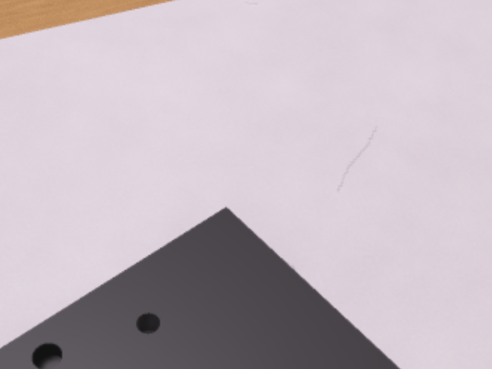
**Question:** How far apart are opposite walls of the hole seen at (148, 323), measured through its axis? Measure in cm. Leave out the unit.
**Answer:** 0.6

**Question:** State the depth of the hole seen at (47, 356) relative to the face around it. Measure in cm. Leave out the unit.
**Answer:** 0.6

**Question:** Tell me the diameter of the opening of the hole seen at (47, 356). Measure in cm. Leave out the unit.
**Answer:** 0.7

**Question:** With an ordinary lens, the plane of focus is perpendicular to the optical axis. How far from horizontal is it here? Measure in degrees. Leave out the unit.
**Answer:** 42

